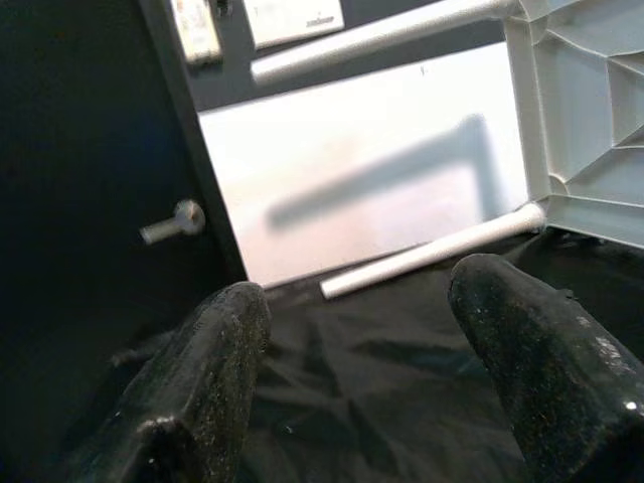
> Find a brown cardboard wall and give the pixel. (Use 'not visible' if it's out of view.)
not visible
